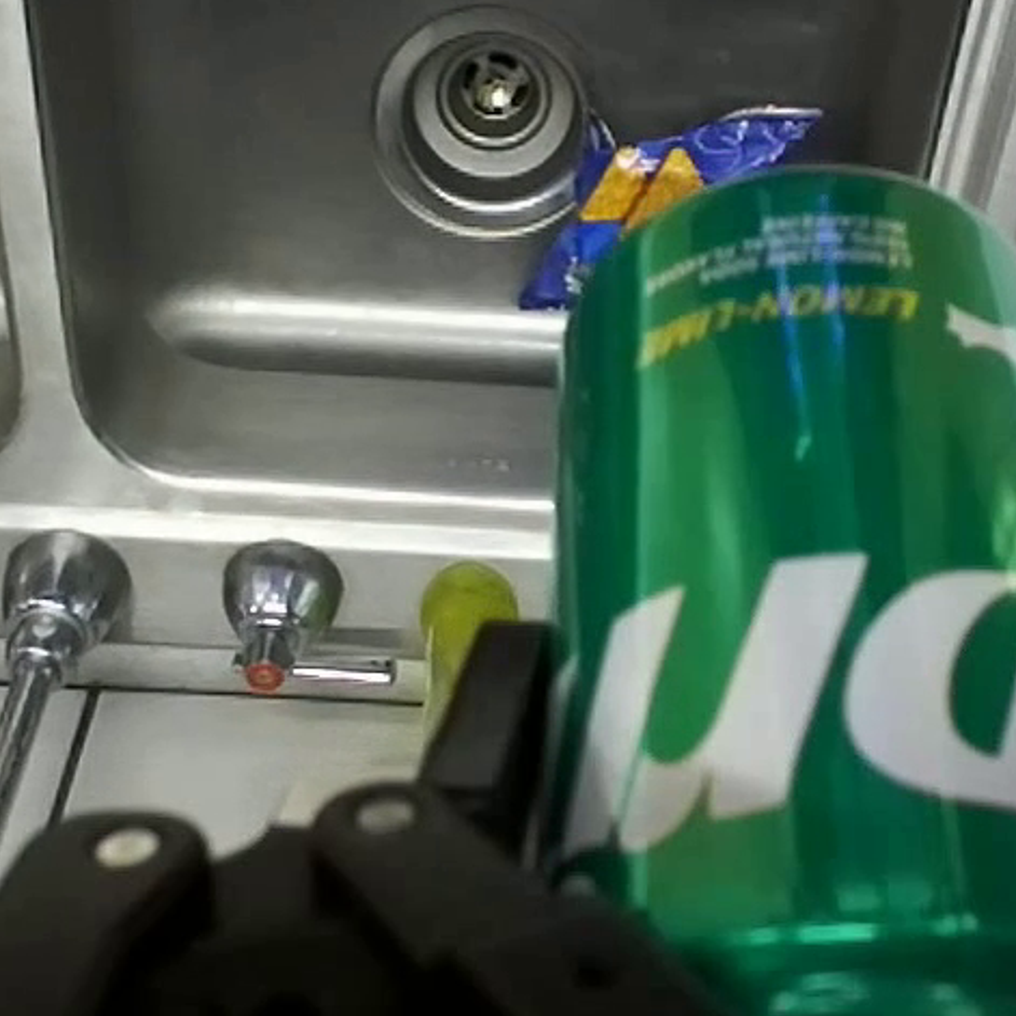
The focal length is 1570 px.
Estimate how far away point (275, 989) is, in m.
0.115
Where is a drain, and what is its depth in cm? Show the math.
Pixel: (475, 93)
Edge pixels: (481, 9), (481, 234)
Span in pixels = 234 - 9 = 225 px
Physical span ≈ 11.2 cm
Depth = focal length * physical span / span in pixels = 1570 * 11.2 / 225 = 78.2 cm
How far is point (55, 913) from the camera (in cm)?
10.9
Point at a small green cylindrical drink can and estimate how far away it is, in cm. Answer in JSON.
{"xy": [859, 794], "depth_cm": 12.3}
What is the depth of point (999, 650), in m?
0.131
